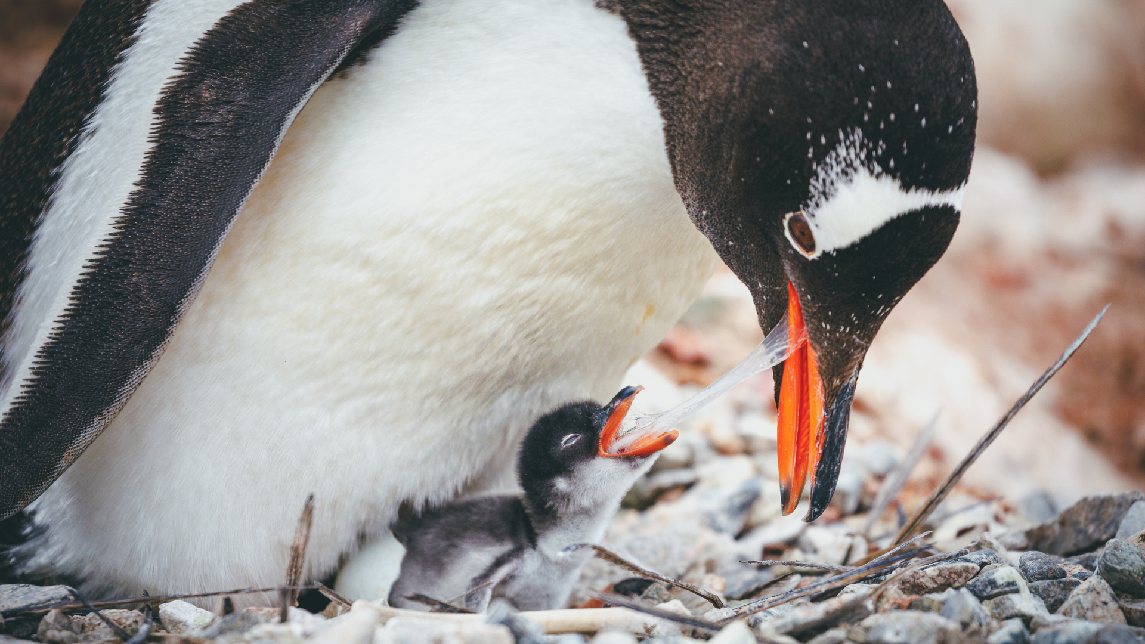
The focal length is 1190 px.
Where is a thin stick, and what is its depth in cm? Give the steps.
Position in the image: (990, 436)
Opposite edges: (897, 541), (1107, 305)
Apparent span = √((1107 - 897)² + (541 - 305)²) = 316 px
Physical span ≈ 10.1 cm
Distance from the camera = focal length × physical span / apparent span = 1190 × 10.1 / 316 = 38.0 cm
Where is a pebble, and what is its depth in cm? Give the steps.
Position in the image: (937, 578)
Opposite edges: (896, 587), (978, 569)
Apparent span = √((978 - 896)² + (587 - 569)²) = 84 px
Physical span ≈ 2.3 cm
Distance from the camera = focal length × physical span / apparent span = 1190 × 2.3 / 84 = 32.6 cm
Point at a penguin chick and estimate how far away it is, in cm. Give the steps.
Position in the image: (531, 518)
Opposite edges: (408, 607), (675, 431)
Apparent span = √((675 - 408)² + (607 - 431)²) = 320 px
Physical span ≈ 10.3 cm
Distance from the camera = focal length × physical span / apparent span = 1190 × 10.3 / 320 = 38.3 cm
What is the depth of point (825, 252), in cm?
32.1
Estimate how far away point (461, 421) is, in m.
0.375
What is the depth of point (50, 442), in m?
0.323
